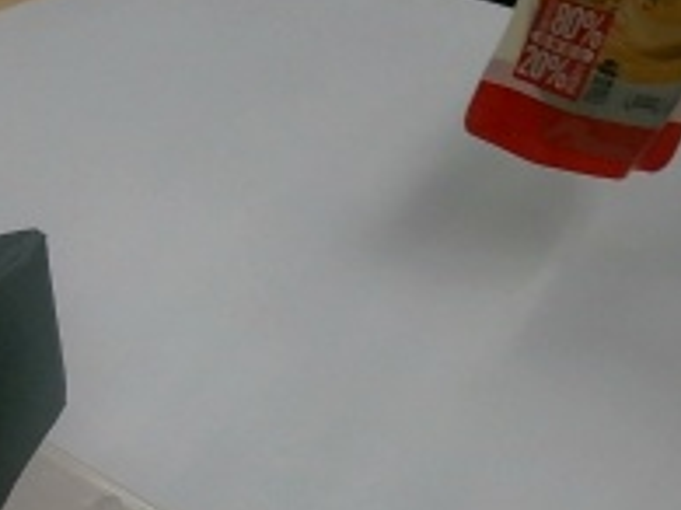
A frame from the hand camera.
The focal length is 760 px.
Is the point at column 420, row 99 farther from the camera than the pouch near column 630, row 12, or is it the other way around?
point at column 420, row 99
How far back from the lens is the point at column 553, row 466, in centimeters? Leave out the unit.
25.1
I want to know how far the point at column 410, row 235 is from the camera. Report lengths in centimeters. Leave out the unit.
34.1
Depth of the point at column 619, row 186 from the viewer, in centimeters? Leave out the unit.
38.9
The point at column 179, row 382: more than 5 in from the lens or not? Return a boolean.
true
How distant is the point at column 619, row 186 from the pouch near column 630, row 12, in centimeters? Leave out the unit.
14.8
